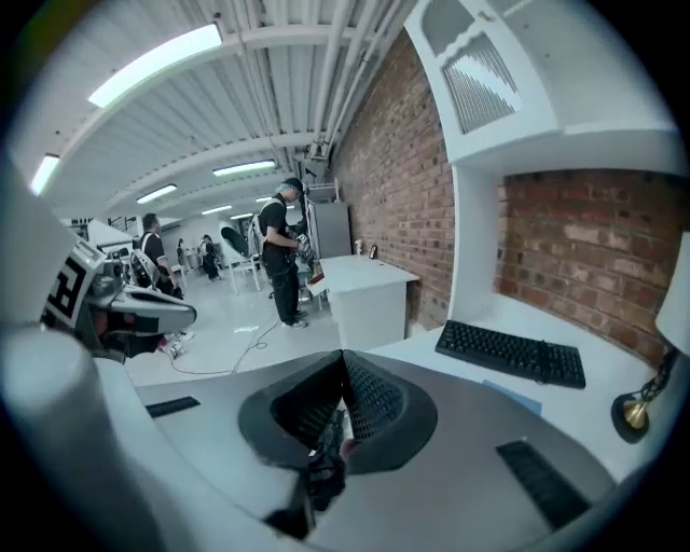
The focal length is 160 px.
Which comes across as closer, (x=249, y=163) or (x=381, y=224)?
(x=381, y=224)

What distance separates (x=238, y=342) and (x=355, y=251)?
6.594 feet

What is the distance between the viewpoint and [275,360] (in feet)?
4.483

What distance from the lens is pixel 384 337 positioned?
1110 millimetres

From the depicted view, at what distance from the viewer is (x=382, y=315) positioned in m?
1.059

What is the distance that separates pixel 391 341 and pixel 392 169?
131.7cm

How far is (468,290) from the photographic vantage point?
0.463 metres

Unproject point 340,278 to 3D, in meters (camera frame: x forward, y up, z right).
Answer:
(1.208, -0.042, -0.026)

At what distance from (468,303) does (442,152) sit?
75.2 centimetres

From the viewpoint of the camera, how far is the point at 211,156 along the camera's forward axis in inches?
77.65

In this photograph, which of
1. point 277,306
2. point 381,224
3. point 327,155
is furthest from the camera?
point 327,155

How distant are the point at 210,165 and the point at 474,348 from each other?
4.590m

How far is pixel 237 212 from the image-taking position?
13.997ft

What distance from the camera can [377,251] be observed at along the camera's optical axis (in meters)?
1.689

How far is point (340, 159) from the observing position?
242.3 centimetres

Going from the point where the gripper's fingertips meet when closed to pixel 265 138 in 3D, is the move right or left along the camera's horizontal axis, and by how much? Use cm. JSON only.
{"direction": "left", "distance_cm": 129.6}

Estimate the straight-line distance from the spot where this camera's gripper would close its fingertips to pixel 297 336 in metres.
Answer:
1.816

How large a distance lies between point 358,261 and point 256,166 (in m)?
2.702

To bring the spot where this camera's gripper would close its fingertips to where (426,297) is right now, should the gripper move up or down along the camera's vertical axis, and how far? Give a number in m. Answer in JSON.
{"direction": "down", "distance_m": 0.109}

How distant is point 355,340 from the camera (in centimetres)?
105.8

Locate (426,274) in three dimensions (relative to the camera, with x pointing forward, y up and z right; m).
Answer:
(0.995, -0.008, 0.539)

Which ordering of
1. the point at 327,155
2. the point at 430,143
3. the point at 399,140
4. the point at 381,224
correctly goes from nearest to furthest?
the point at 430,143 < the point at 399,140 < the point at 381,224 < the point at 327,155

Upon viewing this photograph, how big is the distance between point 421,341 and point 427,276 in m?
0.653

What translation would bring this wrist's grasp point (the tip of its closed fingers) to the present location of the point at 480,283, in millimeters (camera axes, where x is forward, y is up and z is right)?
(366, 18, 485)

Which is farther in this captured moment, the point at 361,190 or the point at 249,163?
the point at 249,163

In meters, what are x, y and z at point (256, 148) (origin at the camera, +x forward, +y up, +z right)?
(2.139, 2.090, -1.463)

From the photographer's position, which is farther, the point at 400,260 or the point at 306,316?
the point at 306,316
